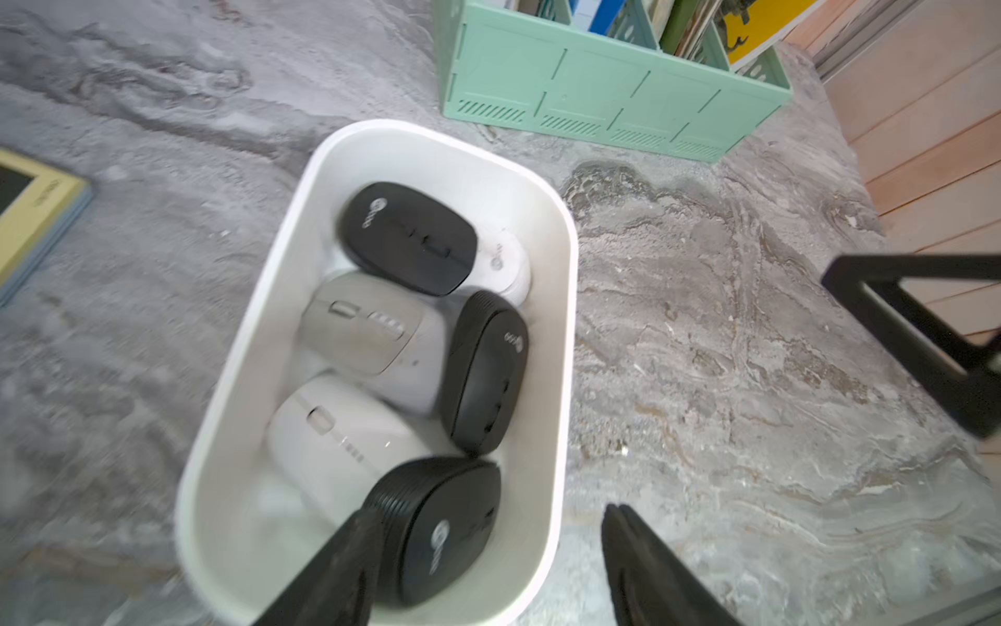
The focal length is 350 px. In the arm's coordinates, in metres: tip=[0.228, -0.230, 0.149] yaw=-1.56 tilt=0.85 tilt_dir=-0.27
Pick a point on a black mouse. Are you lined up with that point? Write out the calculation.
Black mouse: at (449, 520)
Where the gripper would land if lowered straight down: (441, 490)
Gap right in the picture ≈ 0.006 m
Gap up in the picture ≈ -0.013 m
Picture right, in the arm's axes = (cos(yaw), sin(yaw)) = (cos(-1.56), sin(-1.56)) = (0.011, -1.000)
Picture up, in the arm's axes = (-sin(yaw), cos(yaw)) = (1.000, 0.011)
Move = gap right * picture right + gap up * picture up = 0.006 * (0.011, -1.000) + (-0.013) * (1.000, 0.011) = (-0.013, -0.006) m
Goal = tip + move = (0.228, -0.230) + (-0.013, -0.006) = (0.215, -0.236) m
Length of the move = sqrt((-0.013)^2 + (-0.006)^2) = 0.014 m
Lined up (within 0.02 m)? 0.014 < 0.02, so yes
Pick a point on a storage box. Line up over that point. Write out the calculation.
Storage box: at (566, 325)
Where the gripper would land if lowered straight down: (441, 490)
Gap right in the picture ≈ 0.069 m
Gap up in the picture ≈ 0.082 m
Picture right, in the arm's axes = (cos(yaw), sin(yaw)) = (cos(-1.56), sin(-1.56)) = (0.011, -1.000)
Picture up, in the arm's axes = (-sin(yaw), cos(yaw)) = (1.000, 0.011)
Move = gap right * picture right + gap up * picture up = 0.069 * (0.011, -1.000) + 0.082 * (1.000, 0.011) = (0.083, -0.068) m
Goal = tip + move = (0.228, -0.230) + (0.083, -0.068) = (0.311, -0.298) m
Length of the move = sqrt(0.083^2 + (-0.068)^2) = 0.107 m
Lined up before the move (within 0.02 m)? 0.107 >= 0.02, so no
